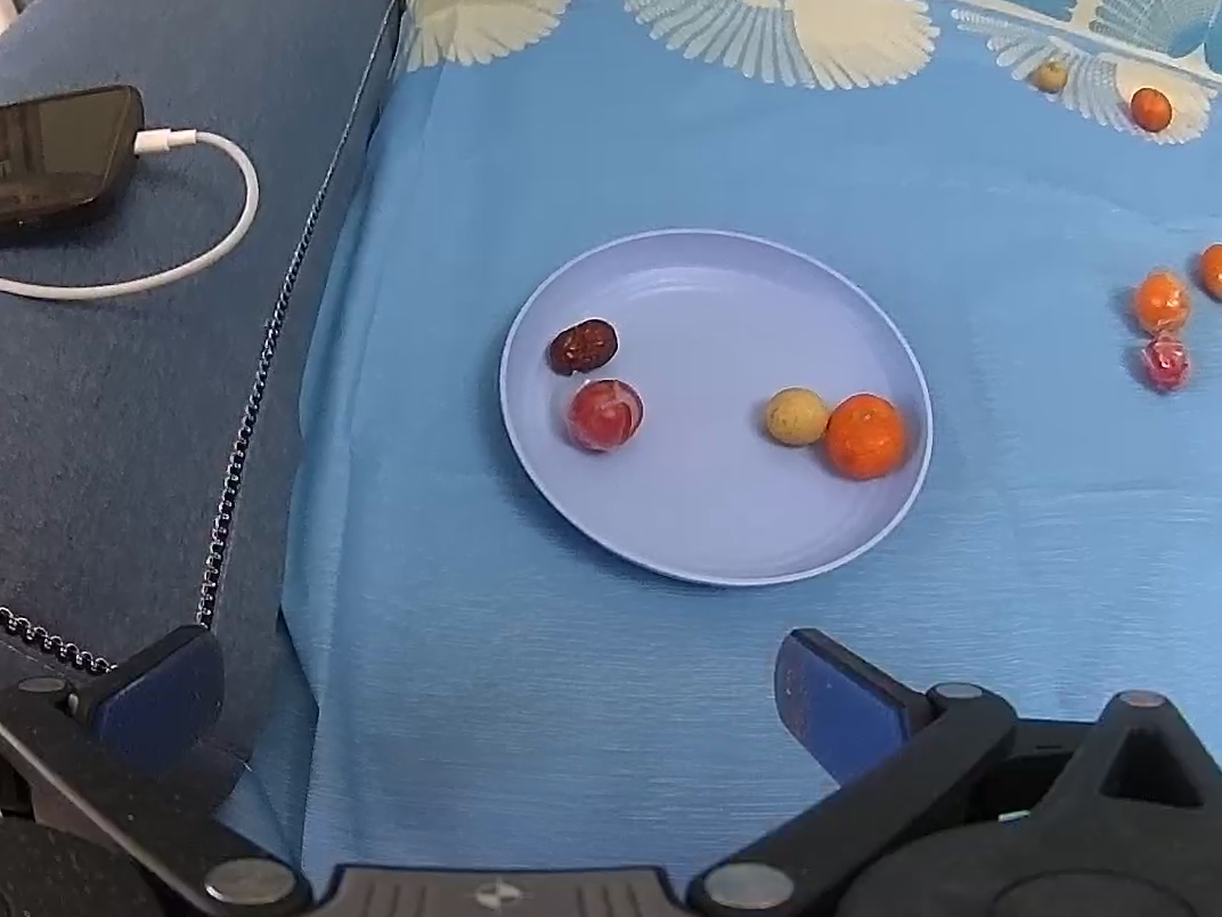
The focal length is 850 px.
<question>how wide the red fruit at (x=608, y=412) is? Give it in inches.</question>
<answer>Approximately 1.3 in</answer>
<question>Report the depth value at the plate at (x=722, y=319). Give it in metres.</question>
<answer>Approximately 0.414 m</answer>
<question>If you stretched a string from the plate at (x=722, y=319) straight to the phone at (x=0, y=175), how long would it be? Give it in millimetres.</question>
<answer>Approximately 333 mm</answer>
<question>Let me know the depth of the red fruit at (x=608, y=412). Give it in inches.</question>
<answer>Approximately 14.3 in</answer>
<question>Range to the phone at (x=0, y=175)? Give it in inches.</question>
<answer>Approximately 10.1 in</answer>
